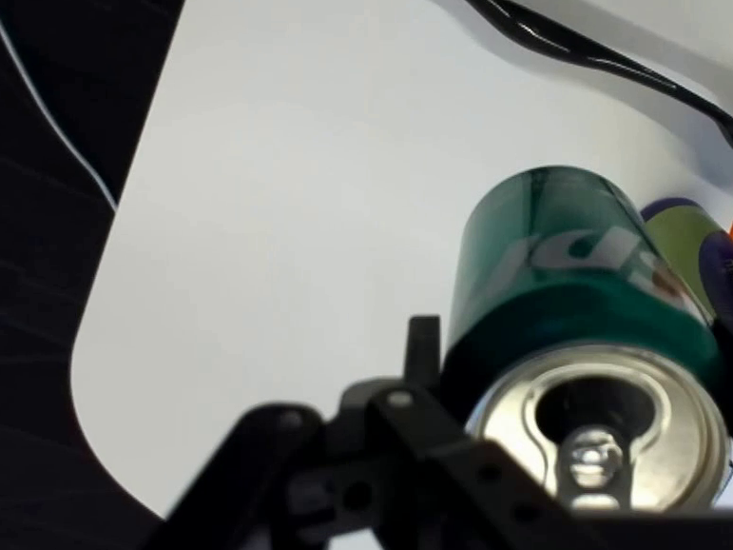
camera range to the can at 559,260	153 millimeters
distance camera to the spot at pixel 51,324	1250 millimeters
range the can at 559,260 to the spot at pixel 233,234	307 millimeters
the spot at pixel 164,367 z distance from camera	482 millimeters
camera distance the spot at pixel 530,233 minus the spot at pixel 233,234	-262 millimeters
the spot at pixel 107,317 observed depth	459 millimeters
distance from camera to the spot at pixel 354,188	419 millimeters
